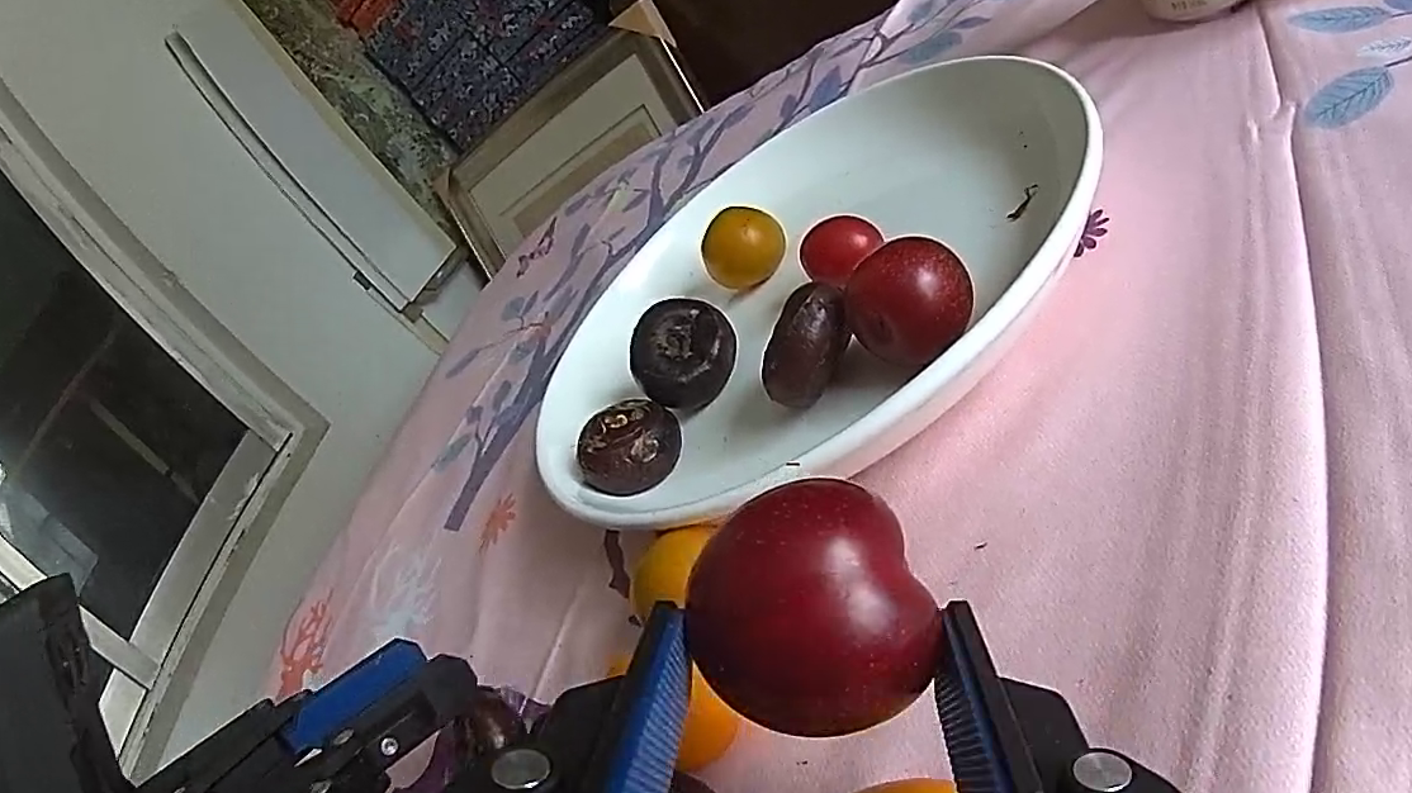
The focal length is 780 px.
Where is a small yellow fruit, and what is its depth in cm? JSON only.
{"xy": [743, 240], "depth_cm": 33.1}
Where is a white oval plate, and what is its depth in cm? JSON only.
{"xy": [947, 148], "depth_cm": 32.8}
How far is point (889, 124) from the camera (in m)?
0.354
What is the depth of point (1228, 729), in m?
0.125
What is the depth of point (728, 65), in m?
1.171
